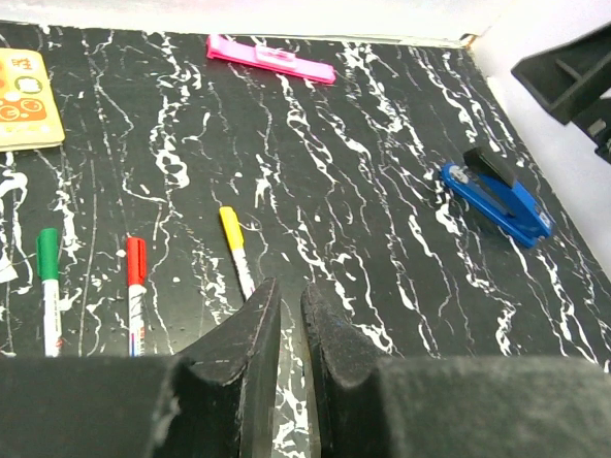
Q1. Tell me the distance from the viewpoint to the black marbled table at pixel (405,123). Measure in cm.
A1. 54.2 cm

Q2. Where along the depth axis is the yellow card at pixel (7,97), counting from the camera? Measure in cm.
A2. 33.3 cm

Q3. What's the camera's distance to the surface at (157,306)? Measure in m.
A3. 0.315 m

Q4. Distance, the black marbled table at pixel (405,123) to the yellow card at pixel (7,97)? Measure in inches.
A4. 17.2 in

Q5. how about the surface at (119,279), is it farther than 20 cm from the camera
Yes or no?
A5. yes

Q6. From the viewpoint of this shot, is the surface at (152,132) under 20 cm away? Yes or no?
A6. no

